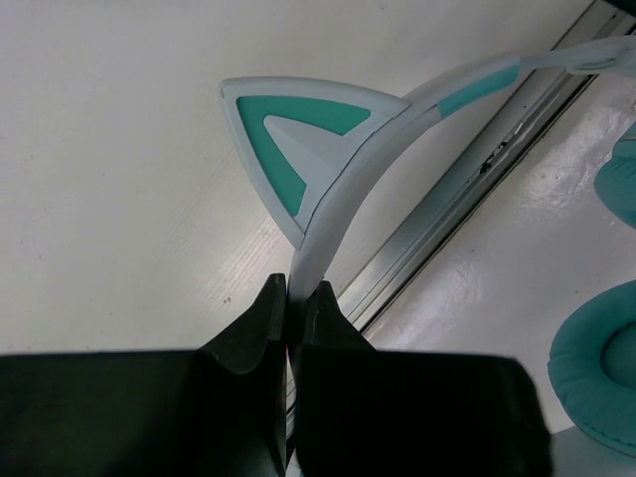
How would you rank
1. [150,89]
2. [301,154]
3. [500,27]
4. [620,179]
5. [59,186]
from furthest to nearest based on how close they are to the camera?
[59,186] → [150,89] → [500,27] → [620,179] → [301,154]

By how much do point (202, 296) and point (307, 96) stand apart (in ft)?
1.083

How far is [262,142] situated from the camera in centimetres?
11.3

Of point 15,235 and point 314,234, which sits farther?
point 15,235

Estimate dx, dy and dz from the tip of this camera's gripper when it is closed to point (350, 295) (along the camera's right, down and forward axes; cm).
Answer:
(3.8, 3.6, 23.6)

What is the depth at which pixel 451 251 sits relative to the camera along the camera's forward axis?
360 mm

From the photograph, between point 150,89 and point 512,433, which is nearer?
point 512,433

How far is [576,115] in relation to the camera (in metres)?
0.330

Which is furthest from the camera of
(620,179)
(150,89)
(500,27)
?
(150,89)

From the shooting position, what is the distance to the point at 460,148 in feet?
1.152

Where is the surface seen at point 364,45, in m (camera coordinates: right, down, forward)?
(0.041, -0.176, 0.346)

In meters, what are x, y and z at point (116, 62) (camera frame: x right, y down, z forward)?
(-0.195, -0.175, 0.375)

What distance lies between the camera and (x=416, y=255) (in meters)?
0.372

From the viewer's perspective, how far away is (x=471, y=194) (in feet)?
1.174

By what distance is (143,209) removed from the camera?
39.4 cm

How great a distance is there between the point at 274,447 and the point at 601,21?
41.5cm

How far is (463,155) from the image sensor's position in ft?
1.158

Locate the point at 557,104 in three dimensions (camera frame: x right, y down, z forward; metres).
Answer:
(0.209, -0.119, 0.336)

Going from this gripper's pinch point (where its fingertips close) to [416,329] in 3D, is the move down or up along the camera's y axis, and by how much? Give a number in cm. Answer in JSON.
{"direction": "down", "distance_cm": 6.8}

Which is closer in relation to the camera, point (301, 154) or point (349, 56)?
point (301, 154)

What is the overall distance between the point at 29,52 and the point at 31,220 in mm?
168

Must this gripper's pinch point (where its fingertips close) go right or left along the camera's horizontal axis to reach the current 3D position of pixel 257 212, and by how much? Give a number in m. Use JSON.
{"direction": "left", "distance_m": 0.053}

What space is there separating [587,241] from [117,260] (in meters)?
0.455

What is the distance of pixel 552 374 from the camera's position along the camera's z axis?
177 mm

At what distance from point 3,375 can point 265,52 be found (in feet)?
1.228

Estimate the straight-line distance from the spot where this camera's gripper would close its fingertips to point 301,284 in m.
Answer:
0.026

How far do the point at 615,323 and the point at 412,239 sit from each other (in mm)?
208
